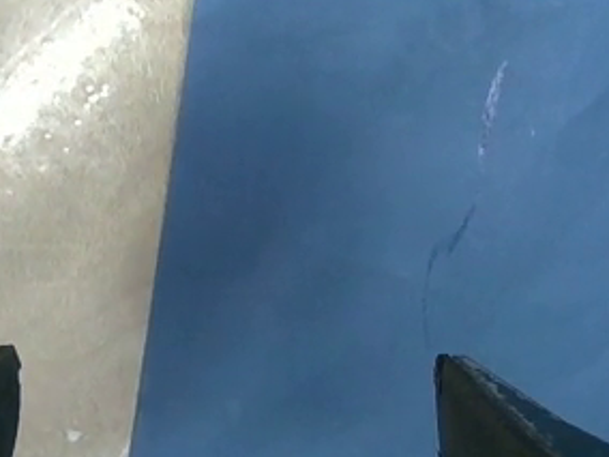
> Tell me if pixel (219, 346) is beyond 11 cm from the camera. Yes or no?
yes
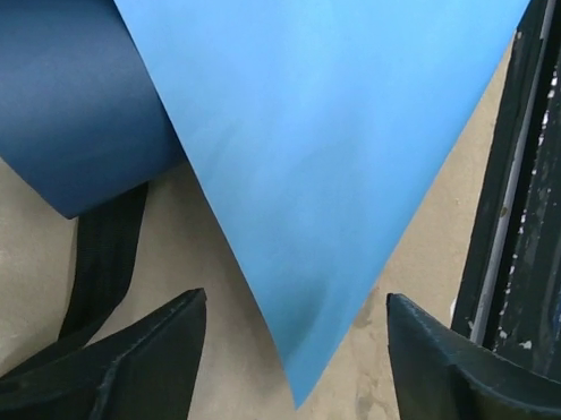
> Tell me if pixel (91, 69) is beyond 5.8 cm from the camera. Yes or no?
yes
